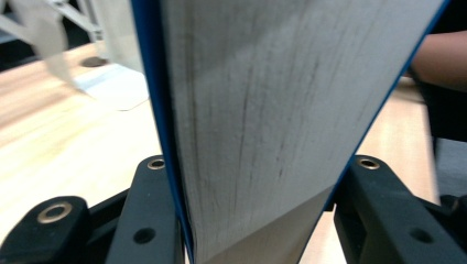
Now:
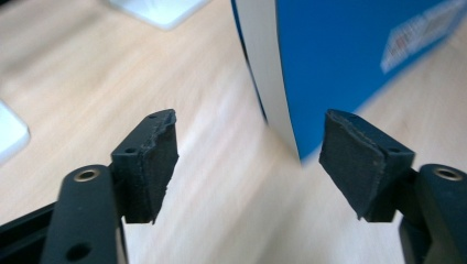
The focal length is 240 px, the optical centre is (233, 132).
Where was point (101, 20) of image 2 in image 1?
[65, 100]
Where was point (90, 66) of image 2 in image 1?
[50, 139]
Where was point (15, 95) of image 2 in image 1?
out of view
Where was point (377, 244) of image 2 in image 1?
out of view
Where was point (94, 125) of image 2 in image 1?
[48, 190]
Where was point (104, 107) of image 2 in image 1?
[59, 173]
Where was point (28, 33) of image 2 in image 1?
out of view
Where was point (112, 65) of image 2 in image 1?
[71, 138]
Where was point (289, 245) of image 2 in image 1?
out of view
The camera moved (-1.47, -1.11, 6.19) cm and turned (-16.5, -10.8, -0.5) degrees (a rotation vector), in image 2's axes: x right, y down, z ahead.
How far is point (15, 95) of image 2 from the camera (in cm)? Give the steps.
Match in image 1: out of view, so can't triangulate
Depth ≈ 21.9 cm
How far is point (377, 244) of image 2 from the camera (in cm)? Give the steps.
Match in image 1: out of view, so can't triangulate
Depth ≈ 12.2 cm
